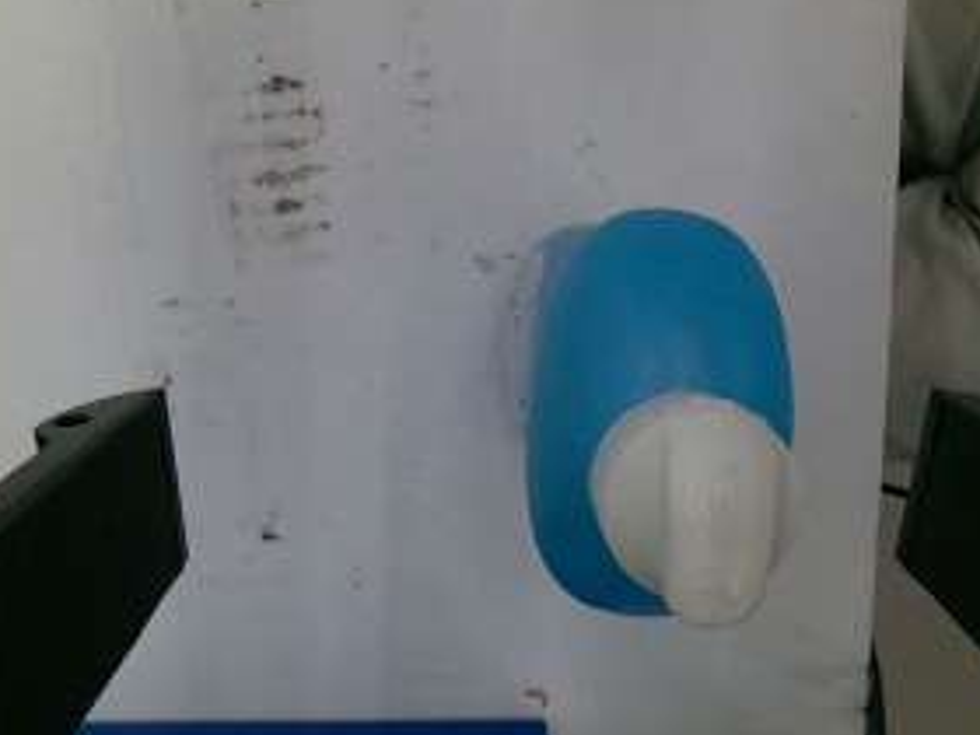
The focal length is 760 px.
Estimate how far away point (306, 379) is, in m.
0.309
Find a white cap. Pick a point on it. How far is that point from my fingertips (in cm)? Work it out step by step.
Where the fingertips would meet: at (537, 449), depth ≈ 11.4 cm
White cap: at (691, 470), depth ≈ 11.5 cm
Forward = object depth - fingertip depth = 11.5 - 11.4 = 0.1 cm
Right of the fingertips ≈ 2.3 cm
Down from the fingertips ≈ 0.3 cm
Distance = sqrt(forward^2 + right^2 + down^2) = sqrt(0.1^2 + 2.3^2 + 0.3^2) = 2.3 cm
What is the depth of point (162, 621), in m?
0.325
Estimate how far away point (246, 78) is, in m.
0.289
